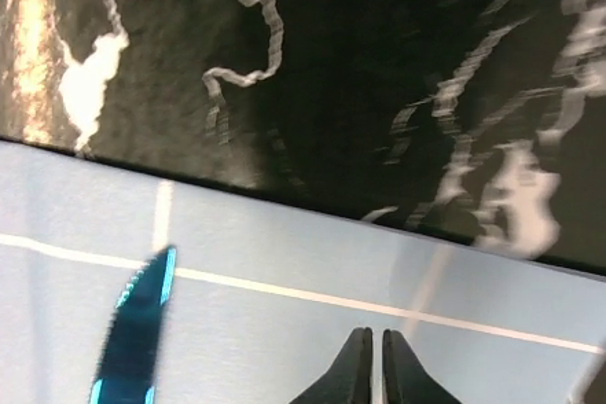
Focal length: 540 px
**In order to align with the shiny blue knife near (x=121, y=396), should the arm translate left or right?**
left

